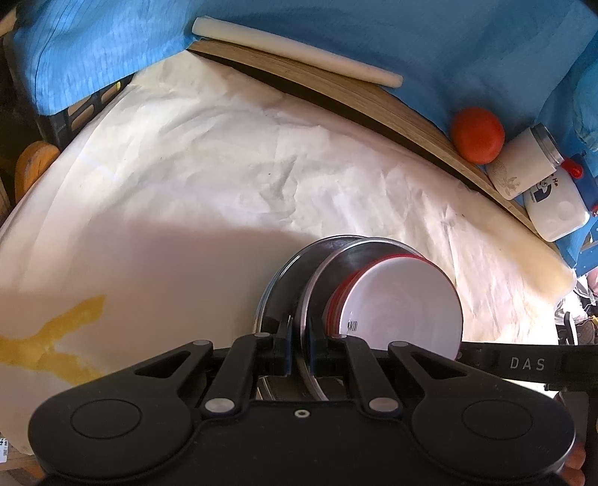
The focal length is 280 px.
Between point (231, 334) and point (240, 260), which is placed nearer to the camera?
point (231, 334)

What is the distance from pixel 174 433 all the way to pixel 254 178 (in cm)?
22.0

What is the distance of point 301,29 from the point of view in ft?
0.735

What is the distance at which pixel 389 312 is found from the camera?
154 millimetres

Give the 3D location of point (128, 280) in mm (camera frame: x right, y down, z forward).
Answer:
(-113, 13, 160)

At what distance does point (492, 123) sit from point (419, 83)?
0.337 ft

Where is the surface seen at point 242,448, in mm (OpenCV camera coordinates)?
(-11, 38, 46)

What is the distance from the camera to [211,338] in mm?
172

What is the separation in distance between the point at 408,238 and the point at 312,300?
17.8cm

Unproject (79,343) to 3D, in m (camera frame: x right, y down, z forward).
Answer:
(-0.136, 0.052, 0.129)

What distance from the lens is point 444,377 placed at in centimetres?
7.5

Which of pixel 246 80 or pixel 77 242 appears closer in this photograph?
pixel 77 242

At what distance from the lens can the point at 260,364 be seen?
3.96 inches

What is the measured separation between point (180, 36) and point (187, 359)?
279 mm

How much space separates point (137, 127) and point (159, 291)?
5.90 inches

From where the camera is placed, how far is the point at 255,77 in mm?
262

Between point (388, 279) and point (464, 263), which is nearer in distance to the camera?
point (388, 279)

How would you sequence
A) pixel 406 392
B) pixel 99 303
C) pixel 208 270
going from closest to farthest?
1. pixel 406 392
2. pixel 99 303
3. pixel 208 270

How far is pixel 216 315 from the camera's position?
0.179 meters

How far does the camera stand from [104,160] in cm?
17.2

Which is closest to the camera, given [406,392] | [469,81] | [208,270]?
[406,392]

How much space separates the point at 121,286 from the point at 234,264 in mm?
82

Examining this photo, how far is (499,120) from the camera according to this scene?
247mm
